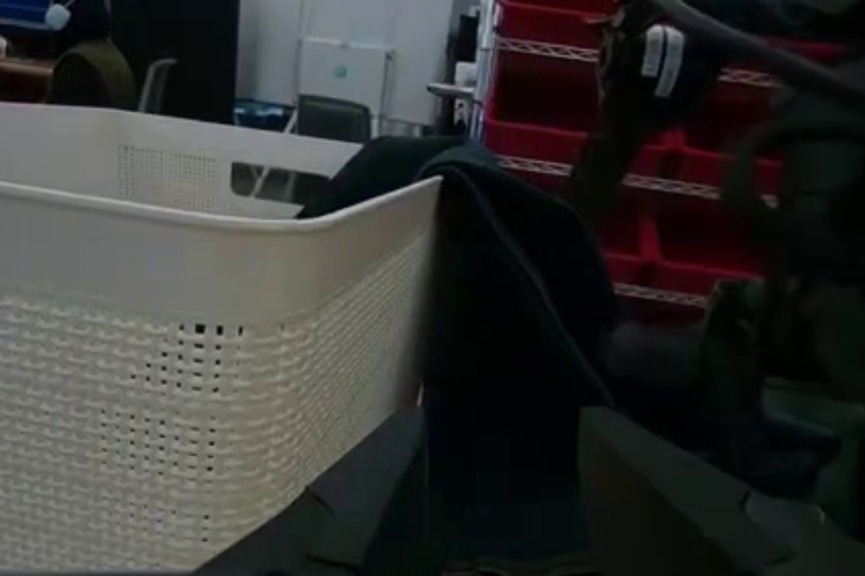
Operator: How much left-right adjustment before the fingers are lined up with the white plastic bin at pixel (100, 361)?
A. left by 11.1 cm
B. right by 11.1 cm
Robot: A
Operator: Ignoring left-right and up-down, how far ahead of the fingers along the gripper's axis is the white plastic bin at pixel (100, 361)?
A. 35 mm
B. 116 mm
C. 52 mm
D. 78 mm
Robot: D
